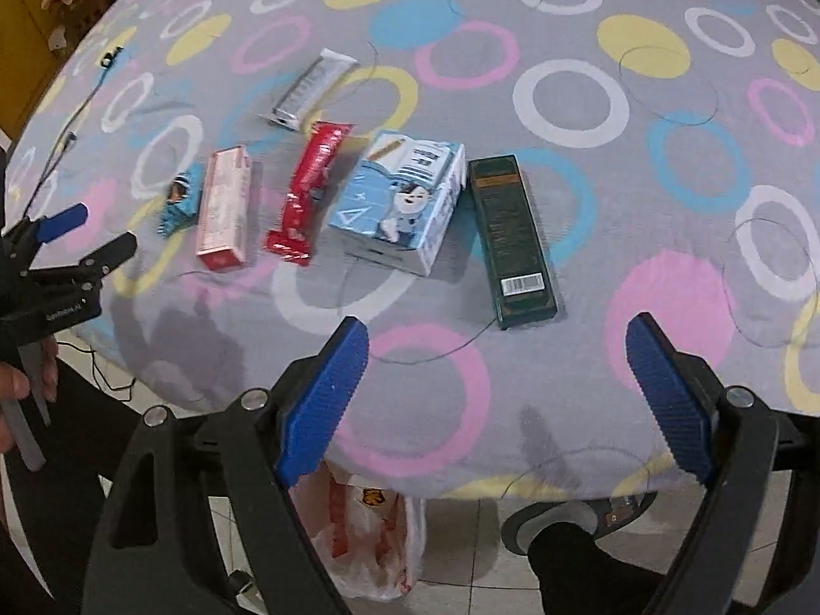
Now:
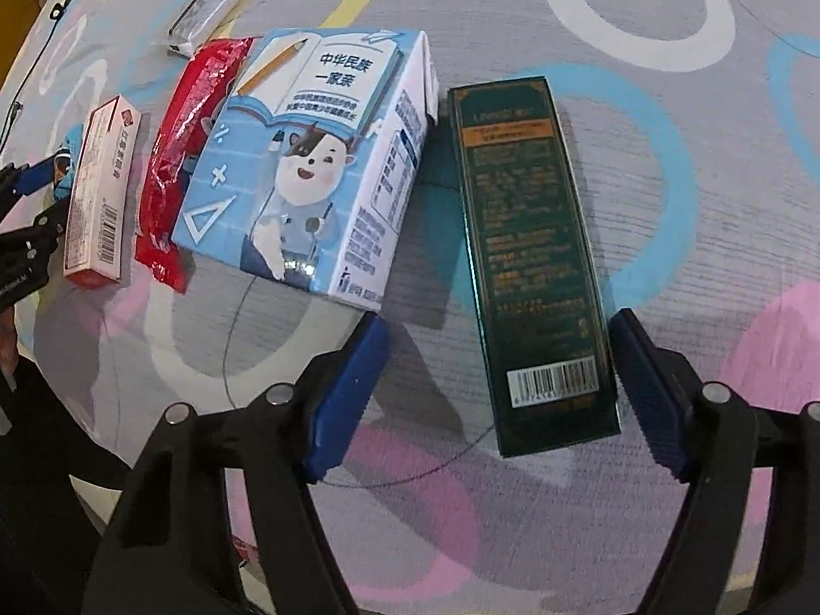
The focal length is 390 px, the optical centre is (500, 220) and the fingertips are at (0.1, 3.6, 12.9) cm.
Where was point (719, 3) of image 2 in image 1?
[620, 101]
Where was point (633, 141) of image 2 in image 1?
[561, 185]
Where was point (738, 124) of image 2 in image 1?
[624, 172]
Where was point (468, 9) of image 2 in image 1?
[471, 116]
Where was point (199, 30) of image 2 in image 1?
[300, 112]
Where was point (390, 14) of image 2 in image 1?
[429, 121]
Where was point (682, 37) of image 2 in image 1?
[593, 127]
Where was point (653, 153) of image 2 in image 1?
[573, 191]
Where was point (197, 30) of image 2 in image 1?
[299, 112]
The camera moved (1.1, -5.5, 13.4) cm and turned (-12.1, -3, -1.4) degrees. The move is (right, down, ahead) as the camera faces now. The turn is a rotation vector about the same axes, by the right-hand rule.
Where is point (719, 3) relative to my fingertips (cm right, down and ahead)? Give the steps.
Match in image 1: (620, 101)
Lens distortion: too large to triangulate
Estimated depth: about 16.2 cm
Right of the camera: about 11.9 cm
Down from the camera: about -11.8 cm
Offset = (right, down, depth) - fingertips = (11.9, -11.8, 16.2) - (0.1, 3.6, 12.9) = (11.8, -15.4, 3.3) cm
Between the fingers? no
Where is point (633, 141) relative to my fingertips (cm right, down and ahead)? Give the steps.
Match in image 1: (561, 185)
Lens distortion: too large to triangulate
Estimated depth: about 13.9 cm
Right of the camera: about 5.0 cm
Down from the camera: about -3.0 cm
Offset = (right, down, depth) - fingertips = (5.0, -3.0, 13.9) - (0.1, 3.6, 12.9) = (4.9, -6.6, 1.0) cm
Between the fingers? no
